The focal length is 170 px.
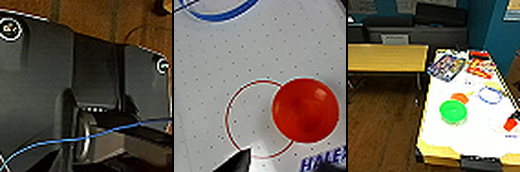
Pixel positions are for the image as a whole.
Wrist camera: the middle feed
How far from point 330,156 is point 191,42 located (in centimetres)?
33.5

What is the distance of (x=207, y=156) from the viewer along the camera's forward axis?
28.4 centimetres

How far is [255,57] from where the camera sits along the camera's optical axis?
301 millimetres

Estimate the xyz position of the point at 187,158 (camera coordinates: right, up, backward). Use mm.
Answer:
(-121, -123, -296)

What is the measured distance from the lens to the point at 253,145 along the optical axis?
0.865 ft

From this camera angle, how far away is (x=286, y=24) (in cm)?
29.0

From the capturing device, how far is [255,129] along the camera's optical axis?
26.9cm

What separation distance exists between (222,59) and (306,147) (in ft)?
0.710

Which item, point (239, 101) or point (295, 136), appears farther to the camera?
point (239, 101)

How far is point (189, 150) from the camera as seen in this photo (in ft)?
0.978

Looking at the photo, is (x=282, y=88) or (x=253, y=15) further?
(x=253, y=15)

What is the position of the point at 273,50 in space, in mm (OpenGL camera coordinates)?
(25, 63, -291)

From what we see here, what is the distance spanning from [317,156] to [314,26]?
206 mm

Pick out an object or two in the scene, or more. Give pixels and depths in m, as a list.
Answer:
- red circle marking [244,119]: 0.280 m
- red bowl [306,110]: 0.243 m

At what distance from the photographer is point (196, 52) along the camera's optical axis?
0.350 meters

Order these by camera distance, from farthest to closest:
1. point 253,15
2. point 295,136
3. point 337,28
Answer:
point 253,15, point 337,28, point 295,136

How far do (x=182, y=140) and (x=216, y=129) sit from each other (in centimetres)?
6.9

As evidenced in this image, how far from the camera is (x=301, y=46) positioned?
27.2 cm
